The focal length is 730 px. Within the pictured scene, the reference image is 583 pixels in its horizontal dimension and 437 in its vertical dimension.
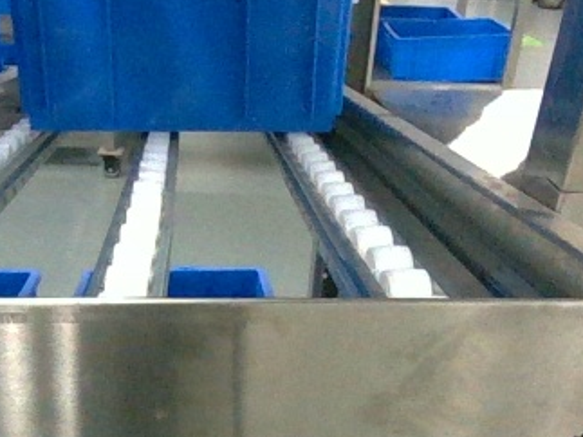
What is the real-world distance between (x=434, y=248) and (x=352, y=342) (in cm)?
24.2

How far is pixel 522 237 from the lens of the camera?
418 millimetres

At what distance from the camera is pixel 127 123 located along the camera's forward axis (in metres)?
0.74

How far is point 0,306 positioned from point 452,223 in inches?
13.25

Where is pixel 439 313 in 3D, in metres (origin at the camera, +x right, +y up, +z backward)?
(0.056, -0.037, -0.284)

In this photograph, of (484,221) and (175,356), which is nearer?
(175,356)

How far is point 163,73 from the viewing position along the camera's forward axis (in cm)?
73.0

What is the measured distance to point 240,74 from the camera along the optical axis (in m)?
0.74

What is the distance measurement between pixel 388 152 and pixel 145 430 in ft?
1.41

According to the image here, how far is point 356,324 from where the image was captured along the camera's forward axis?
28.3cm

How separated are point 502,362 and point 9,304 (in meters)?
0.19

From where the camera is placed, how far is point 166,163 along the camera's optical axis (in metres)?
0.65

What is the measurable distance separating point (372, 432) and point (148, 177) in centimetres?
33.2

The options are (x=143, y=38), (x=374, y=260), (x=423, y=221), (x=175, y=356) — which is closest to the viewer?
(x=175, y=356)

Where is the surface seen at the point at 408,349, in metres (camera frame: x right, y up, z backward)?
(0.045, -0.052, -0.288)

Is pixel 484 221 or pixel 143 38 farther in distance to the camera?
pixel 143 38

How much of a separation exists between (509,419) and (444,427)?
0.03m

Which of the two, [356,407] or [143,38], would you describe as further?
[143,38]

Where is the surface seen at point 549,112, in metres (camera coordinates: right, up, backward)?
(0.144, 0.058, -0.440)

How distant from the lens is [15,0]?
70.0cm

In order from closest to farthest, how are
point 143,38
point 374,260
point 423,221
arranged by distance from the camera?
point 374,260
point 423,221
point 143,38

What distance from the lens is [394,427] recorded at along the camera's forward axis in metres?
0.30

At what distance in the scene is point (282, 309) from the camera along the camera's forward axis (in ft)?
0.91
